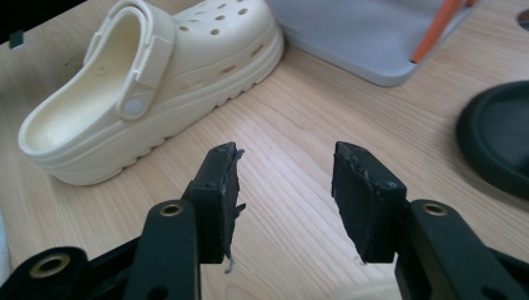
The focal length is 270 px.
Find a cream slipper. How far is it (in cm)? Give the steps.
Position in the image: (170, 65)
Edges: (106, 19), (179, 131)
Size in the image = √((179 - 106)² + (131 - 19)²) = 134 px
Real size ≈ 11.4 cm
Depth = focal length · real size / size in the image = 270 · 11.4 / 134 = 23.0 cm
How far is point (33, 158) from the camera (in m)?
0.215
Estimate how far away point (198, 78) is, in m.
0.242
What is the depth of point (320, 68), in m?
0.284
